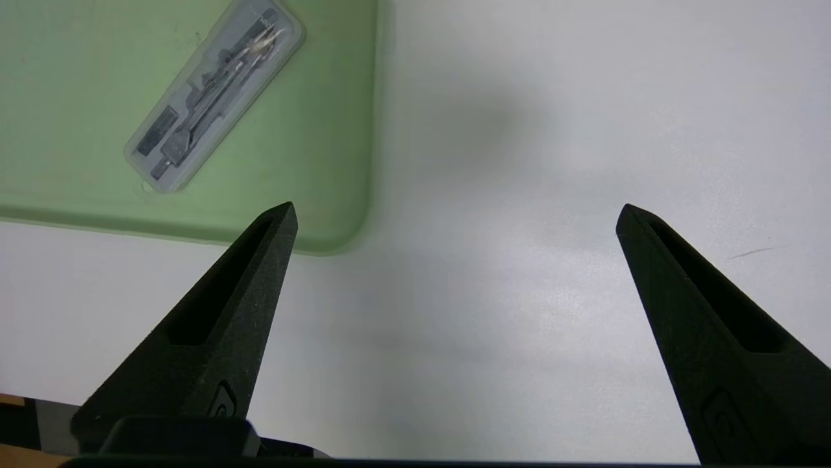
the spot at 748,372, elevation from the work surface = 16.6 centimetres
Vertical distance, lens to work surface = 23.3 centimetres
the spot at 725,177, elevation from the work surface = 0.0 centimetres
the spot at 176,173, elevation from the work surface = 1.6 centimetres
